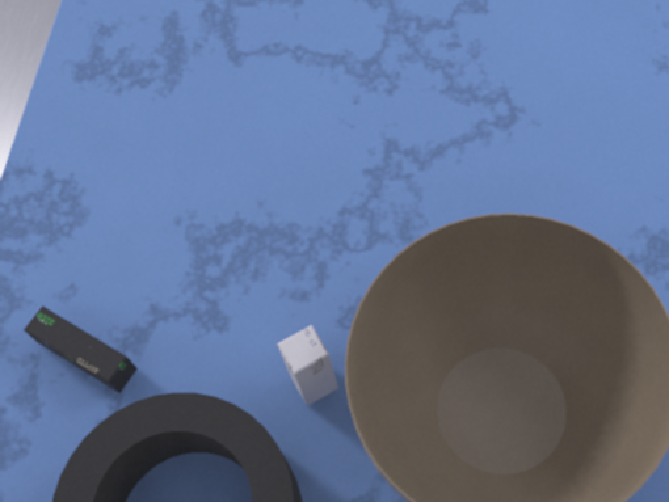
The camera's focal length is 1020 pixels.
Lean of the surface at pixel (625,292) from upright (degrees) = 11°
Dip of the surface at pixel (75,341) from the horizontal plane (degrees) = 0°
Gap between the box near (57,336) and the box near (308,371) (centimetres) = 8.5 centimetres
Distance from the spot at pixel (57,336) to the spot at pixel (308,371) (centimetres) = 14.5 centimetres
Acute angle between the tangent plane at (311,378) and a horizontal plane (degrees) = 90°
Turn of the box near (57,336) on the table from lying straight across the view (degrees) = 32°
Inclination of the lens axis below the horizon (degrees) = 66°
